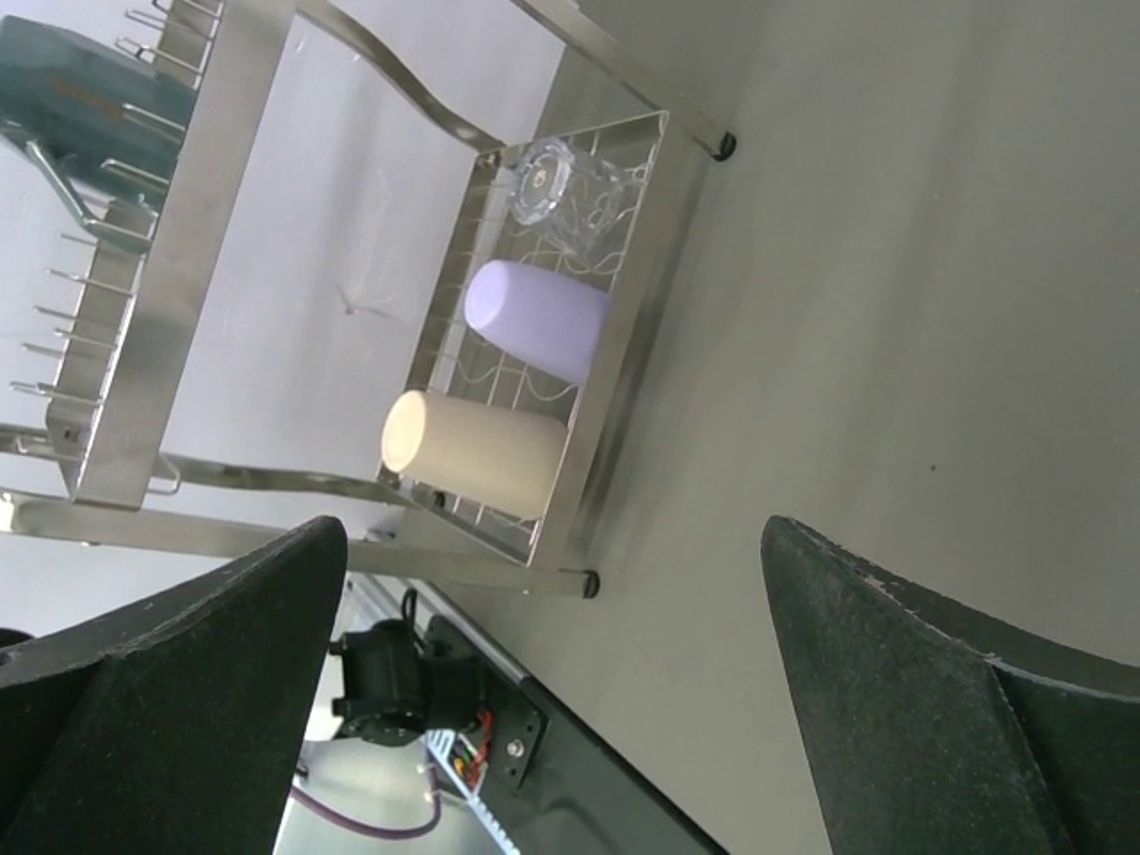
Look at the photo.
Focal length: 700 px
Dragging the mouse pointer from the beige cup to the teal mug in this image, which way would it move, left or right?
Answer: left
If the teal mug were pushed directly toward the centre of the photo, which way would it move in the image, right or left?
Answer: right
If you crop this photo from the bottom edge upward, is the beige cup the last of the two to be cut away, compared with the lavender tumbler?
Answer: no
